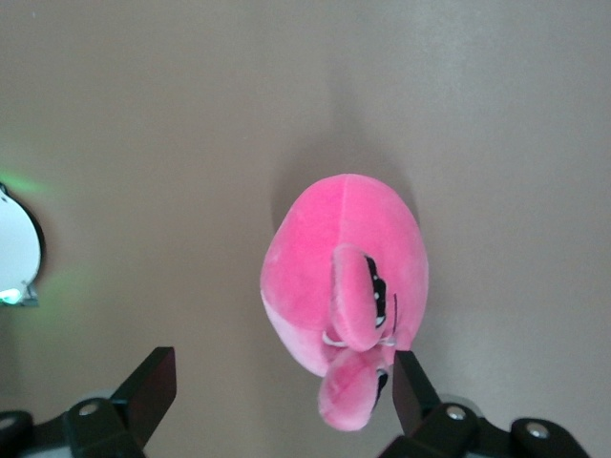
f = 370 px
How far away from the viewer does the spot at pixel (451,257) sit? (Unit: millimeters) Roughly 358 millimeters.
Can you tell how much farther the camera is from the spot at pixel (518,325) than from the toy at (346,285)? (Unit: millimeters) About 149 millimeters further away.
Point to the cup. I can't see the cup here.
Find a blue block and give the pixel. I don't see a blue block.
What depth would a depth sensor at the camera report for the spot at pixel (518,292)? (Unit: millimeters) I'd say 346 millimeters.
